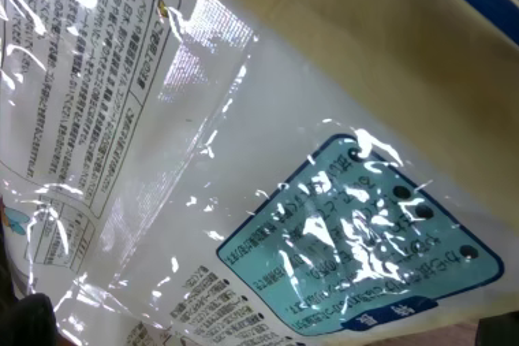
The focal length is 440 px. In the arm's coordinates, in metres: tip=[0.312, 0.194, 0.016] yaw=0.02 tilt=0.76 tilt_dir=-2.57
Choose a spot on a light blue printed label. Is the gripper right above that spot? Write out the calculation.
Light blue printed label: pixel (350, 252)
Spot straight below the gripper: (288, 292)
Gap right in the picture ≈ 0.010 m
Gap up in the picture ≈ 0.022 m
Picture right, in the arm's axes = (cos(yaw), sin(yaw)) = (cos(0.02), sin(0.02)) = (1.000, 0.020)
Picture up, in the arm's axes = (-sin(yaw), cos(yaw)) = (-0.020, 1.000)
Move = gap right · picture right + gap up · picture up = 0.010 · (1.000, 0.020) + 0.022 · (-0.020, 1.000) = (0.010, 0.022) m
Target = tip + move = (0.312, 0.194) + (0.010, 0.022) = (0.322, 0.216) m
Distance to move = √(0.010² + 0.022²) = 0.024 m
Lined up (within 0.02 m)? 0.024 ≥ 0.02, so no
